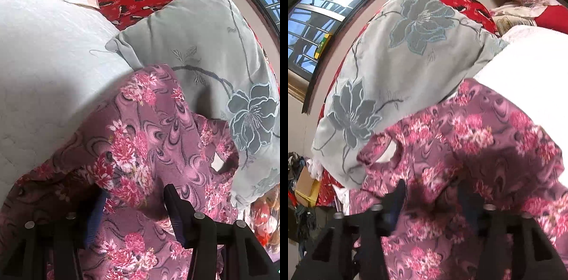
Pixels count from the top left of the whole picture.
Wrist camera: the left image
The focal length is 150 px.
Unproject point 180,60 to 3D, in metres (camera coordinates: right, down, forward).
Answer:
(0.067, -0.132, 0.210)

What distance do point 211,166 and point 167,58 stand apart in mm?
229

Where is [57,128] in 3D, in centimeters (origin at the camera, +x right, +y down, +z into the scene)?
(-6.9, -1.0, 10.9)

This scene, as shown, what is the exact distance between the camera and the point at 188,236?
0.06m

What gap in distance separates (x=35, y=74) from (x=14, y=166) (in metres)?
0.09

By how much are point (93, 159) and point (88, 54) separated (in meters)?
0.16

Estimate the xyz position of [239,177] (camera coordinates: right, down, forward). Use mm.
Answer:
(291, 102, 345)

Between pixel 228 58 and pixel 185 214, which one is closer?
pixel 185 214

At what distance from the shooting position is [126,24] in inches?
12.12

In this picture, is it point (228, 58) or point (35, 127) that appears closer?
point (35, 127)

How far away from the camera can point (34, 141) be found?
92 millimetres

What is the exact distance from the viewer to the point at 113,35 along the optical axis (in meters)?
0.24

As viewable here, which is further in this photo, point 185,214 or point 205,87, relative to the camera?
point 205,87

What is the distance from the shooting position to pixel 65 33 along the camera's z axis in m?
0.15

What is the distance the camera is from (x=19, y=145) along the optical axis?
81 millimetres

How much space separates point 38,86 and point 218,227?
0.18 m

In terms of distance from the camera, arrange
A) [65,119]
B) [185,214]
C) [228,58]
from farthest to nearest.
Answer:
[228,58] → [65,119] → [185,214]

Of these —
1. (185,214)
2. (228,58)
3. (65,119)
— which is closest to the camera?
(185,214)

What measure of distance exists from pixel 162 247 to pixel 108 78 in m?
0.22

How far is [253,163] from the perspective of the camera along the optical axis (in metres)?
0.30

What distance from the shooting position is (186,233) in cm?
6.5

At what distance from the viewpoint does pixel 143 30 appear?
0.649 feet
